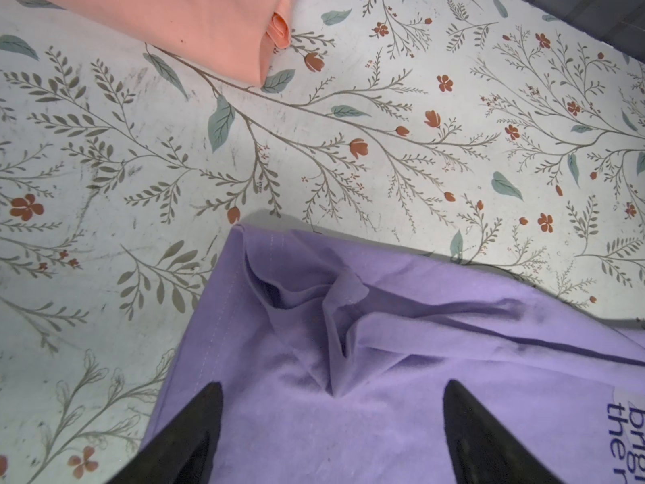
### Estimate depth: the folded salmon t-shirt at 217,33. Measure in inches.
6.5 in

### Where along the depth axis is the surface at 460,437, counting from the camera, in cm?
8.0 cm

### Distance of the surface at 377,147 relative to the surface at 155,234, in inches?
6.3 in

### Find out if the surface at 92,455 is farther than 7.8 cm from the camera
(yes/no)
yes

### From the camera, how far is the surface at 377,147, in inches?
8.2 in

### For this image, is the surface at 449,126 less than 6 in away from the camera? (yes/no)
no

